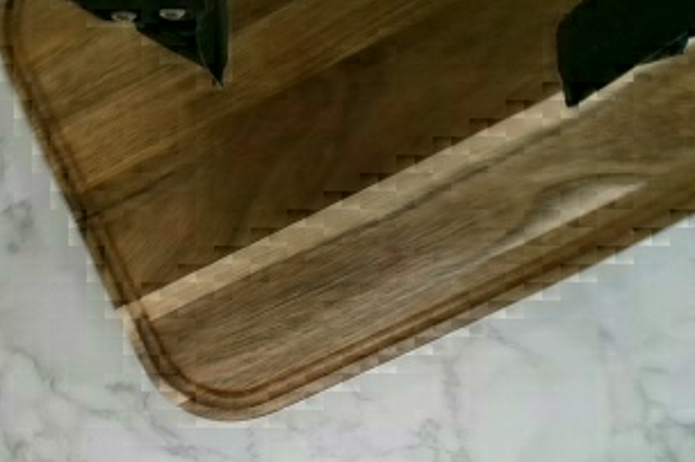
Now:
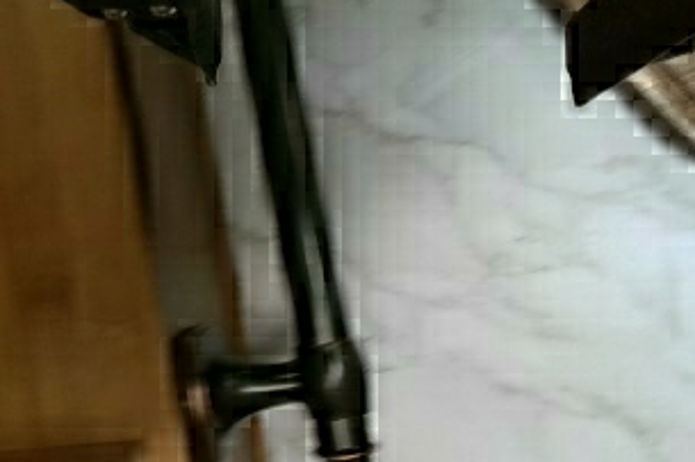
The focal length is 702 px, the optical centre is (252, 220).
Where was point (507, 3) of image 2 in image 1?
[68, 246]
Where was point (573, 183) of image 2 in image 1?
[86, 397]
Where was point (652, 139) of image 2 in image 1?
[147, 375]
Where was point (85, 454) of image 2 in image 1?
out of view
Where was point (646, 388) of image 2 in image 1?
out of view
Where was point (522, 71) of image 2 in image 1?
[69, 302]
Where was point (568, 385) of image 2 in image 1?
out of view
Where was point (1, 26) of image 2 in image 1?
out of view
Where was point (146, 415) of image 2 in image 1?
out of view
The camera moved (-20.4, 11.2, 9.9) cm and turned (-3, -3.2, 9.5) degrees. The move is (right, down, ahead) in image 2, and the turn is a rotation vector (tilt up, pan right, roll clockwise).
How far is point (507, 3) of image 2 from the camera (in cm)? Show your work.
Match in image 1: (68, 246)
Lens distortion: small
With the camera's turn undone = (68, 246) rotated by (3, 3.2, -9.5) degrees = (113, 236)
Shift in x = 113 − 507 = -394 px
Pixels from centre = 113 − 252 = -139 px
Depth = (focal length × move right − pixels from centre × move ahead) / shift = (702 × (-20.4) − (-139) × 9.9) / (-394) = (-14320.8 − (-1376.1)) / (-394) = -12944.7 / (-394) = 32.9 cm
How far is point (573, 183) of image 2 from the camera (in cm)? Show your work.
Match in image 1: (86, 397)
Lens distortion: small
With the camera's turn undone = (86, 397) rotated by (3, 3.2, -9.5) degrees = (156, 378)
Shift in x = 156 − 573 = -417 px
Pixels from centre = 156 − 252 = -96 px
Depth = (focal length × move right − pixels from centre × move ahead) / shift = (702 × (-20.4) − (-96) × 9.9) / (-417) = (-14320.8 − (-950.4)) / (-417) = -13370.4 / (-417) = 32.1 cm
